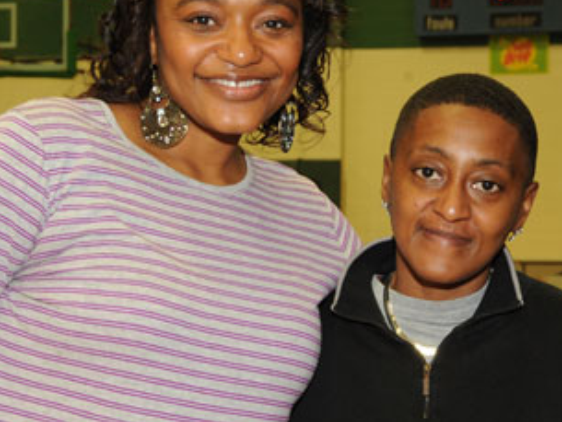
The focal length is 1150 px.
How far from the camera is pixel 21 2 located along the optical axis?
1372 centimetres

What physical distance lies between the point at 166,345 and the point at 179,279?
0.09 m

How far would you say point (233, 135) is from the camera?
5.00 ft

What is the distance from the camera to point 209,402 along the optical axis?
1367mm

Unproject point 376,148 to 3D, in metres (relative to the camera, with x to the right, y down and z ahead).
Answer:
(1.08, -0.70, 12.88)

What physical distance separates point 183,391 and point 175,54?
43 centimetres

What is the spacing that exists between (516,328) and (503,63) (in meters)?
11.3

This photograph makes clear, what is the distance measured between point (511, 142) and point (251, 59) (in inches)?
14.2

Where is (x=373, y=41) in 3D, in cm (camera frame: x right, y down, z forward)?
(104, -191, 1295)

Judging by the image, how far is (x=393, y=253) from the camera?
1667mm

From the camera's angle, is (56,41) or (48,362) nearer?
(48,362)

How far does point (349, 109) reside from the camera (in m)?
13.0

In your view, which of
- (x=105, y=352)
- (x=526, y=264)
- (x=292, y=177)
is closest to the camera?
(x=105, y=352)

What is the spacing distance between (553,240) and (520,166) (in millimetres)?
11180

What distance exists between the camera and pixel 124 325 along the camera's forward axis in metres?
1.34

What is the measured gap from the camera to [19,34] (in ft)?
45.2

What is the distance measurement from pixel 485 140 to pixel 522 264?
1109cm

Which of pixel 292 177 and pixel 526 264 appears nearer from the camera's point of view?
pixel 292 177

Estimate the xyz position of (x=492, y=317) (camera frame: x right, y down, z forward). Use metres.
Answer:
(0.28, 0.14, 1.52)

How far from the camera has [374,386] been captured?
151 centimetres

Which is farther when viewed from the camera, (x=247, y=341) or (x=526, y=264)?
(x=526, y=264)

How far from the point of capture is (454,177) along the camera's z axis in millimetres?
1499

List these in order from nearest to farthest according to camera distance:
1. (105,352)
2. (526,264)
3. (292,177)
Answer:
(105,352), (292,177), (526,264)
